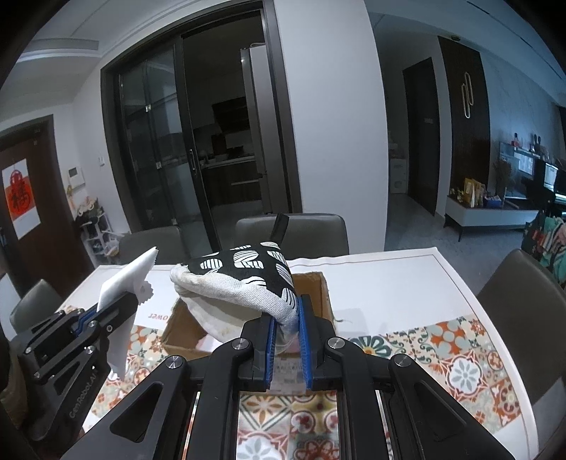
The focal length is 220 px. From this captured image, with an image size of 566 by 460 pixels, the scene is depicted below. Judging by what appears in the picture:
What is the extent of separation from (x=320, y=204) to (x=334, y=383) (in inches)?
54.62

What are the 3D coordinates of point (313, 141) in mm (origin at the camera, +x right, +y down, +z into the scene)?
(167, -617, 1205)

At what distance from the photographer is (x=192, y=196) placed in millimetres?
1598

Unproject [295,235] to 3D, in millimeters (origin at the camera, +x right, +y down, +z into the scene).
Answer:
(28, -27, 672)

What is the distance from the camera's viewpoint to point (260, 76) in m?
1.16

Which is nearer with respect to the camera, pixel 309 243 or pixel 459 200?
pixel 309 243

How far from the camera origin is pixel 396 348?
340mm

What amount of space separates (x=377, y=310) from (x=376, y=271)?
0.478ft

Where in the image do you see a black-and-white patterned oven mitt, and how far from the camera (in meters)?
[243,279], 0.115 meters

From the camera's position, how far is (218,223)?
2.85 meters

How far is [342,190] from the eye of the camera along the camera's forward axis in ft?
4.39

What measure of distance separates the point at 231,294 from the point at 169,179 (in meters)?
1.77

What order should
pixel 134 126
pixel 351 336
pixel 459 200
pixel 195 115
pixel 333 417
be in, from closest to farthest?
pixel 333 417, pixel 351 336, pixel 134 126, pixel 459 200, pixel 195 115

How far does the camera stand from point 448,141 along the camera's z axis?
1719mm

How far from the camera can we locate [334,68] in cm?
95.4

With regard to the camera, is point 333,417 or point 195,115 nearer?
point 333,417

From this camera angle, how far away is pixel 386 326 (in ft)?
1.28

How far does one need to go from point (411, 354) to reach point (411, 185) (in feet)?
11.02
